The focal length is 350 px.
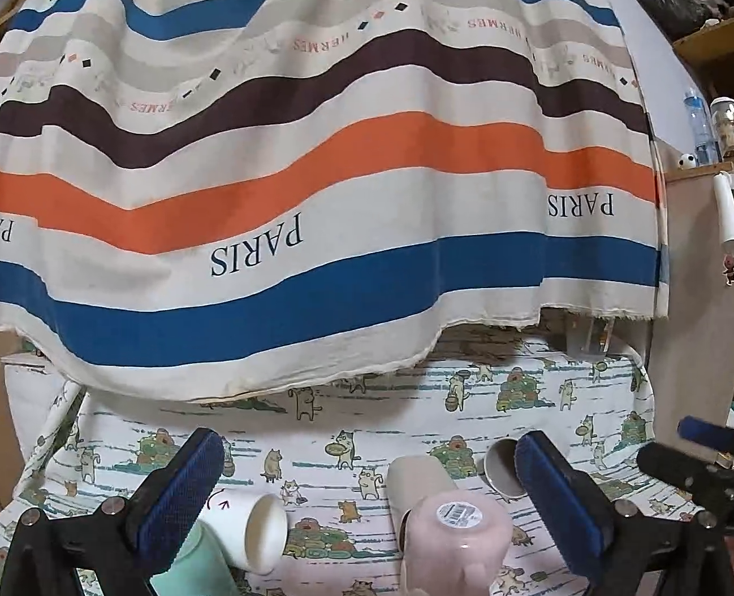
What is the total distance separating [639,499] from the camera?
29.4 cm

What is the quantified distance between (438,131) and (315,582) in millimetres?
471

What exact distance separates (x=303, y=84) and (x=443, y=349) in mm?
420

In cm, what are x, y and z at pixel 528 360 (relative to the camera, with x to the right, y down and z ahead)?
(23.9, 8.8, 46.8)

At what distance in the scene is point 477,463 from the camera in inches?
16.81

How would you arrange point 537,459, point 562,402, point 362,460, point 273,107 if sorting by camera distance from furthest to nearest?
point 562,402 → point 362,460 → point 273,107 → point 537,459

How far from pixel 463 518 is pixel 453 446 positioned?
0.774ft

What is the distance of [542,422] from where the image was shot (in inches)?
17.75

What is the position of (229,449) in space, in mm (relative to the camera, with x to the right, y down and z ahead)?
(-173, 187, 382)

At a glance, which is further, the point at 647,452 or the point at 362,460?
the point at 362,460

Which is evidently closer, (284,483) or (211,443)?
(211,443)

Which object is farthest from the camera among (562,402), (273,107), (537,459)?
(562,402)

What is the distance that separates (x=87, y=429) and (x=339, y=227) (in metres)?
0.408

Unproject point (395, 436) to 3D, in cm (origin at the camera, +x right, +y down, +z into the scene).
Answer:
(3.7, 17.7, 42.0)

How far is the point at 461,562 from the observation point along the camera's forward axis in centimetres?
17.4

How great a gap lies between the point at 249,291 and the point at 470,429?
33.4 cm

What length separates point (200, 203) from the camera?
35.8 centimetres

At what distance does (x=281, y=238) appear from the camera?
1.129 feet

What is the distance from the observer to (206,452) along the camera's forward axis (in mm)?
95

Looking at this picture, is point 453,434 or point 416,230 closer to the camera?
point 416,230

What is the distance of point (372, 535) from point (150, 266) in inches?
15.17

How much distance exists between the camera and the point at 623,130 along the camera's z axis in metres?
0.398

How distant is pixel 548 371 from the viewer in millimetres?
454
